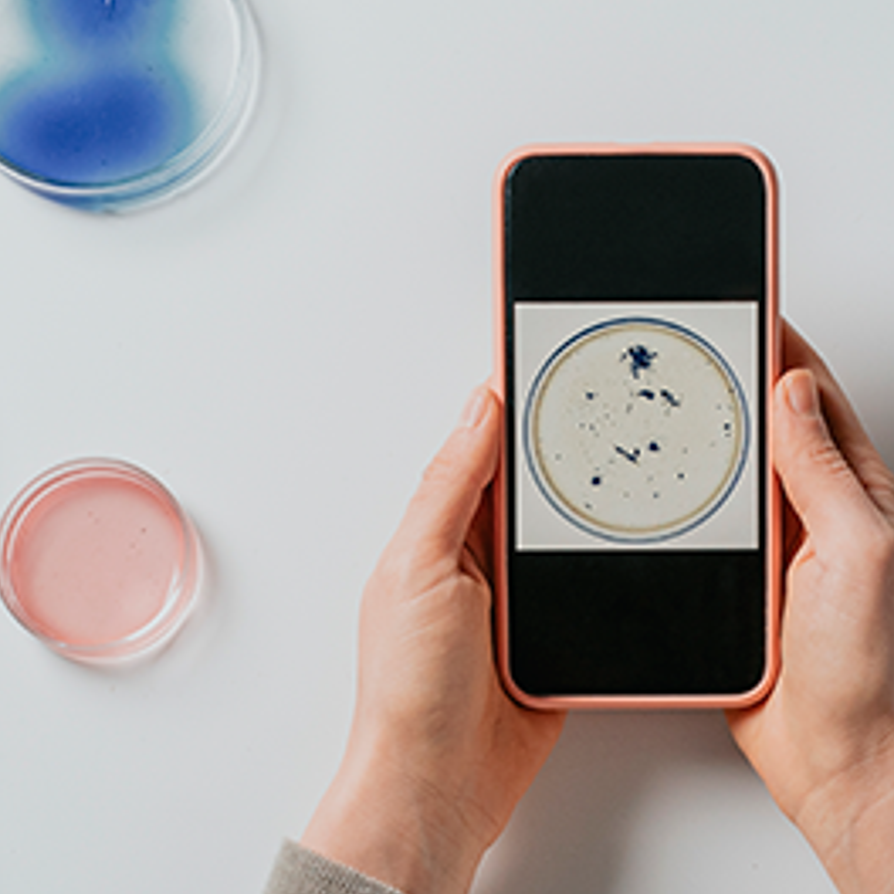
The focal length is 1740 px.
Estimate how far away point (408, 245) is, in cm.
49.8
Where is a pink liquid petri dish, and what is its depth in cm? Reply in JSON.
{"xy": [96, 560], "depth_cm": 49.2}
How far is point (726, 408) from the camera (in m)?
0.463
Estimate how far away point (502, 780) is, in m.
0.472
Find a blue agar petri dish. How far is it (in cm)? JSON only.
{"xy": [99, 52], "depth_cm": 50.8}
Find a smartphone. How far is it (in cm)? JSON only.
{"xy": [638, 424], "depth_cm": 46.3}
